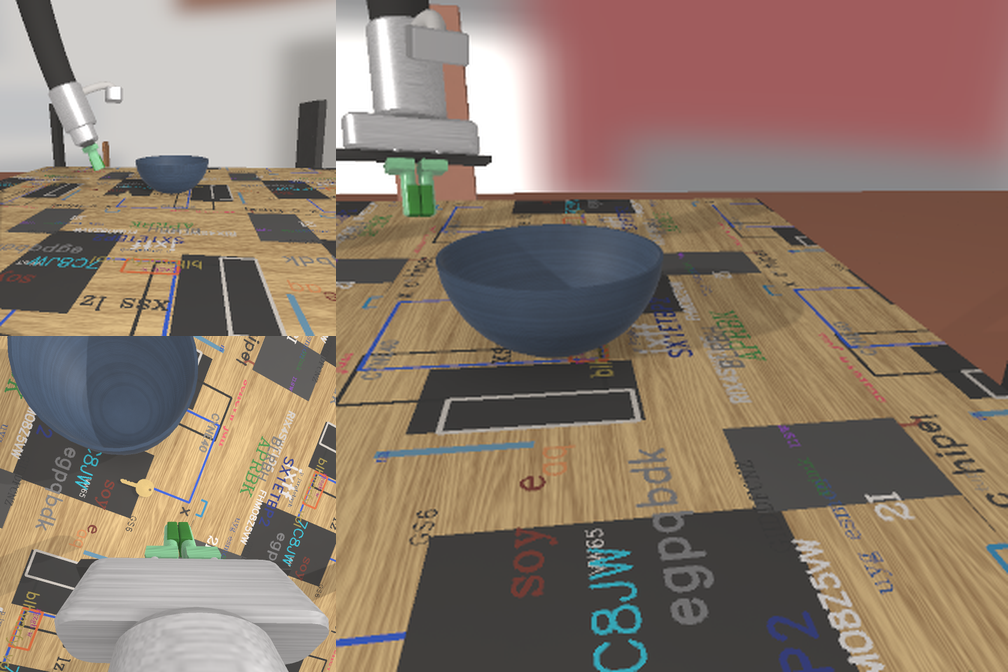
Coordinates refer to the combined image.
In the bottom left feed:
23 centimeters: is the spot at pixel (119, 519) farther than that from the camera?
A) Yes
B) No
B
What's the z-distance of the bowl at (107, 386) from the camera?
A) 16.7 centimeters
B) 9.2 centimeters
A
depth from camera for the key at (141, 487)
A) 31.1 centimeters
B) 18.0 centimeters
B
